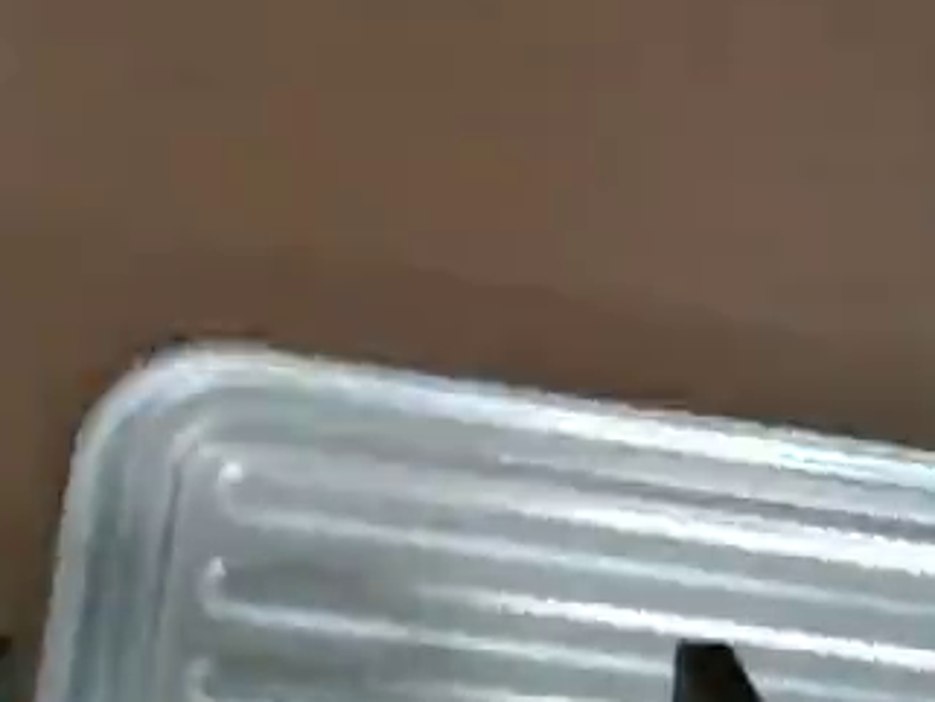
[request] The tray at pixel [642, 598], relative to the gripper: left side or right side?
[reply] Right
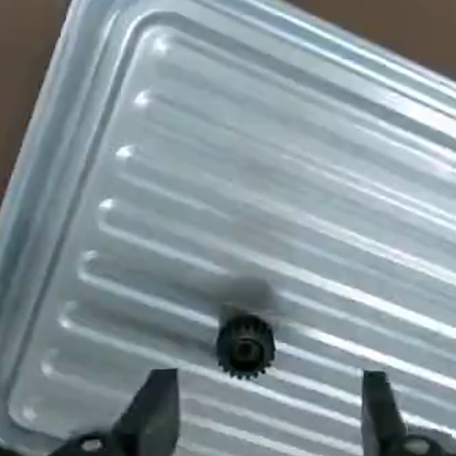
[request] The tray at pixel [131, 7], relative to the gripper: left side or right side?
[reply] Left
